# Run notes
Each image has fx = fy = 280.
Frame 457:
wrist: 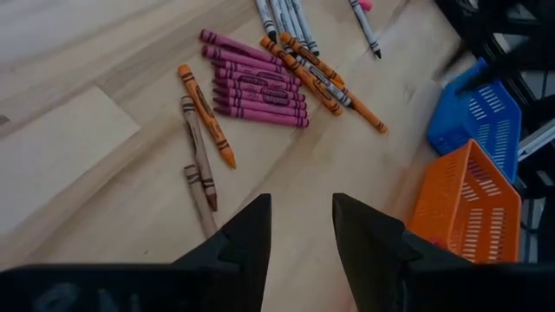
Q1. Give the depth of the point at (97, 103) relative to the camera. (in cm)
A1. 19.1 cm

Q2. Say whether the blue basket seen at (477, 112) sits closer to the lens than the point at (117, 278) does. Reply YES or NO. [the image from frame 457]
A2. NO

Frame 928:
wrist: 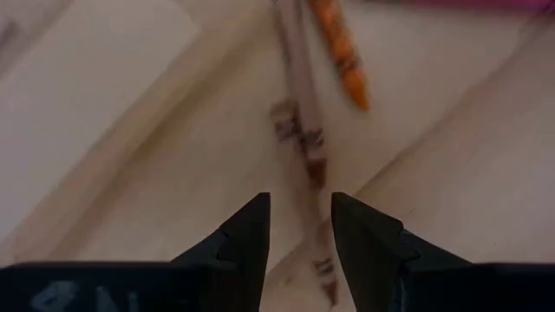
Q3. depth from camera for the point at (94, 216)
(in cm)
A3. 12.2 cm

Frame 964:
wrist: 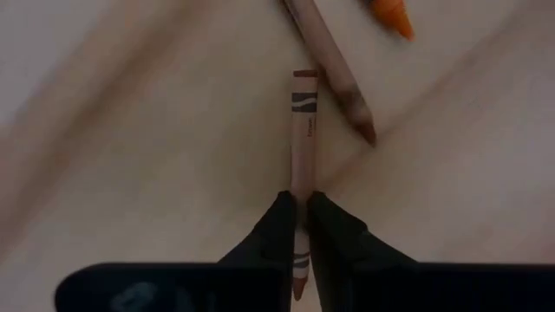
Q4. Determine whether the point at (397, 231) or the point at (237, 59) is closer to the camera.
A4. the point at (237, 59)

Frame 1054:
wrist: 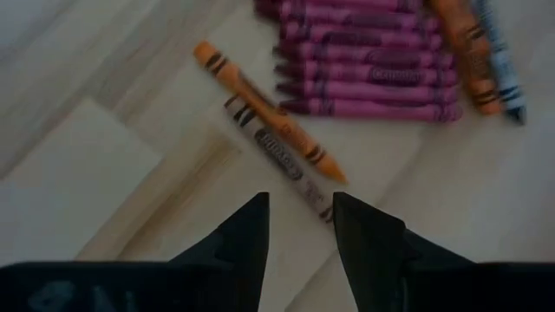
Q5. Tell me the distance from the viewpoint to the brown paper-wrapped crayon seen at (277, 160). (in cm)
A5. 13.3 cm

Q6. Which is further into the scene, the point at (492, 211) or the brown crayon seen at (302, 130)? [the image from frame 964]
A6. the point at (492, 211)

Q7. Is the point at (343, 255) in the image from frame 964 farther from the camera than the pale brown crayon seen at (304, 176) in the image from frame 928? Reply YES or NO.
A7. NO

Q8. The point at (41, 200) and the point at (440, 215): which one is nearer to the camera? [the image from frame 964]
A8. the point at (41, 200)

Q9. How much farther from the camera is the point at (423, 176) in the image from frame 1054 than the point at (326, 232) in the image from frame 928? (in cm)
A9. 2.2 cm

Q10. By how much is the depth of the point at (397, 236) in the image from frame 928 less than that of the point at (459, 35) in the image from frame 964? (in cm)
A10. 3.5 cm

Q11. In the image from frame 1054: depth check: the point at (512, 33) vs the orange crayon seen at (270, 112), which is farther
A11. the point at (512, 33)

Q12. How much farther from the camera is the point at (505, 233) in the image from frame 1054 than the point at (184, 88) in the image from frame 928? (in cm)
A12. 4.3 cm

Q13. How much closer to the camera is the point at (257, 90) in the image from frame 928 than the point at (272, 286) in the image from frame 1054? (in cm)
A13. 2.2 cm

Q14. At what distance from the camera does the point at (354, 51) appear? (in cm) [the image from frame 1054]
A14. 13.2 cm

